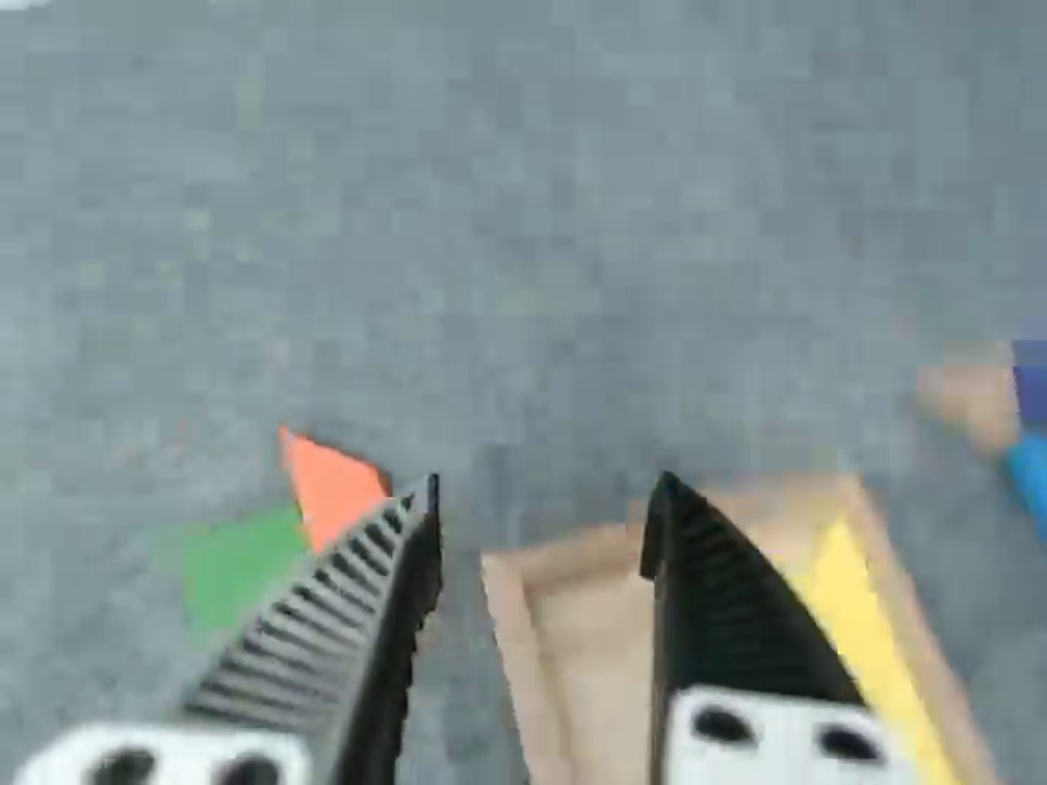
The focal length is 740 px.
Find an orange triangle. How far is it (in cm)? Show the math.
Pixel: (332, 483)
Edge pixels: (294, 491), (373, 466)
Span in pixels = sqrt((373 - 294)**2 + (491 - 466)**2) = 83 px
True span ~ 2.5 cm
Depth = focal length * true span / span in pixels = 740 * 2.5 / 83 = 22.3 cm
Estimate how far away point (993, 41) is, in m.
0.302
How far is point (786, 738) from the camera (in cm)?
7.1
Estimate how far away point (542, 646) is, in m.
0.210
